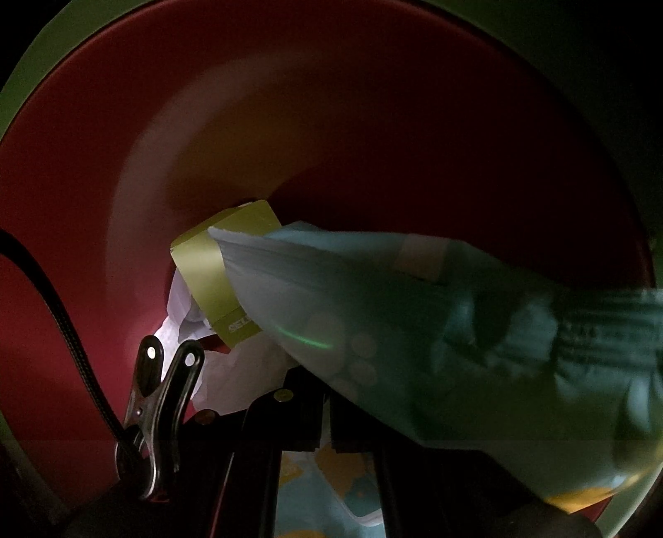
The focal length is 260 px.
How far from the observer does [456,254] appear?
0.266 feet

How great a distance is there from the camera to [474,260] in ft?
0.265

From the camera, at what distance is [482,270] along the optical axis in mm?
80

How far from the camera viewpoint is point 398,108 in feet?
0.219

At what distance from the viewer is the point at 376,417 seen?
0.076m

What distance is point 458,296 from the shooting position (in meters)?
0.077

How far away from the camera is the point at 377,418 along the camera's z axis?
0.076 metres

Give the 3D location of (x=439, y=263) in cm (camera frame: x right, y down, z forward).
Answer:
(3.6, -0.5, 8.1)

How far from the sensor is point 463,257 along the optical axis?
0.081 m

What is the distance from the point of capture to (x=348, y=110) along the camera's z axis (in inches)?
2.64
